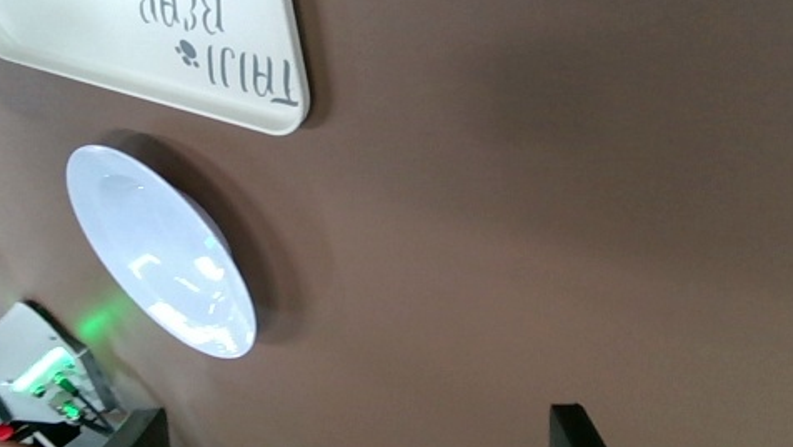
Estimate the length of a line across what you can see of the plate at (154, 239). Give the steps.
Physical size ≈ 21.5 cm
Opposite edges: (70, 158), (253, 341)
Size in pixels = √((253 − 70)² + (341 − 158)²) = 259 px
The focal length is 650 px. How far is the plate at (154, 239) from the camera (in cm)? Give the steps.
Distance from the camera = focal length × physical size / size in pixels = 650 × 21.5 / 259 = 54.0 cm
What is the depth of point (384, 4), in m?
0.314
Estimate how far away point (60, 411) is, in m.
0.964
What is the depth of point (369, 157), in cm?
38.0
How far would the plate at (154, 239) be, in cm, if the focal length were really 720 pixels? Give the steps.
Distance from the camera = focal length × physical size / size in pixels = 720 × 21.5 / 259 = 59.8 cm
